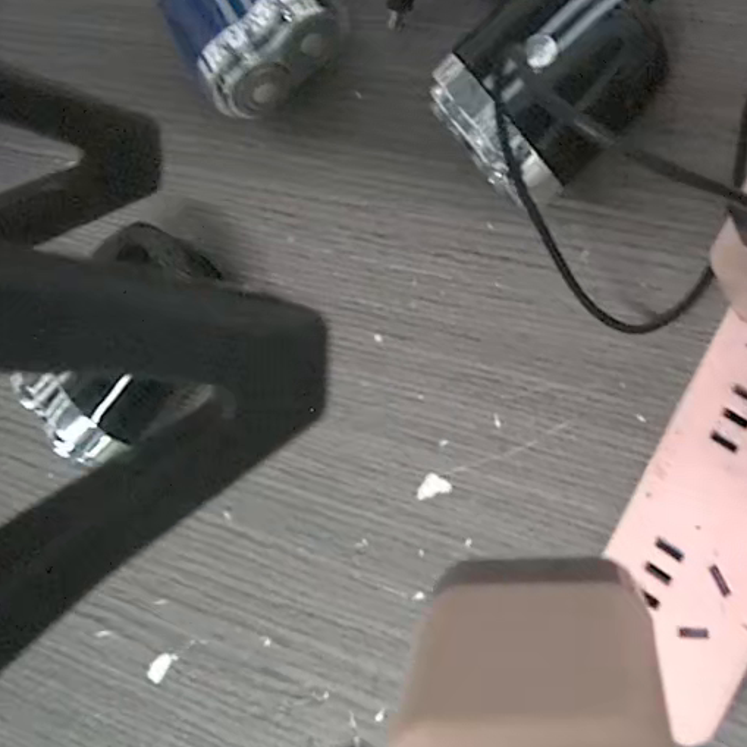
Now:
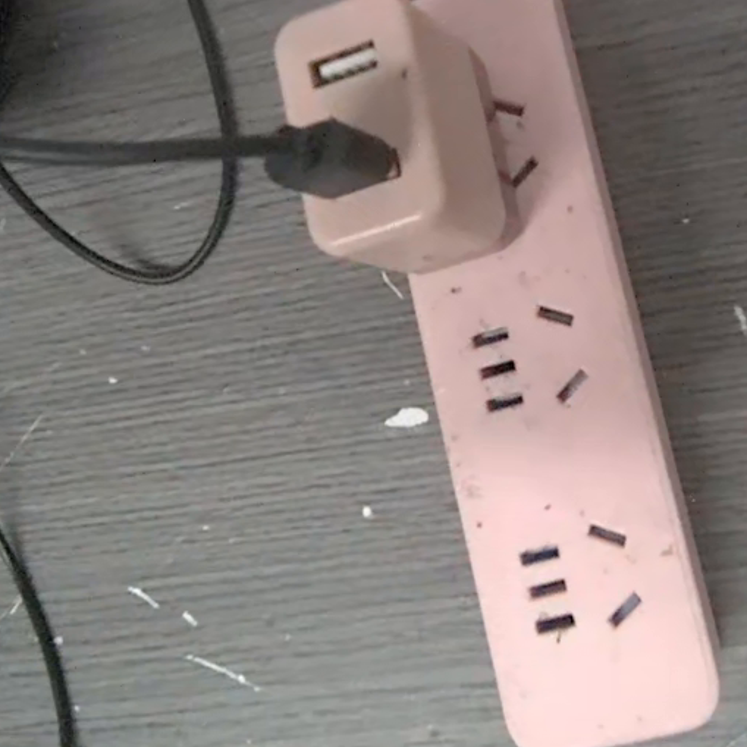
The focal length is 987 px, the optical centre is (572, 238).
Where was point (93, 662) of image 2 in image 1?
hidden
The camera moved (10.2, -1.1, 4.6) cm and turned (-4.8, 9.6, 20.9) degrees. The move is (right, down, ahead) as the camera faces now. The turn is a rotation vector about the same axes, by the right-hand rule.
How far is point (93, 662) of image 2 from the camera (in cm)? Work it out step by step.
Same point in image 1: hidden, so can't triangulate
Estimated depth ≈ 24.7 cm
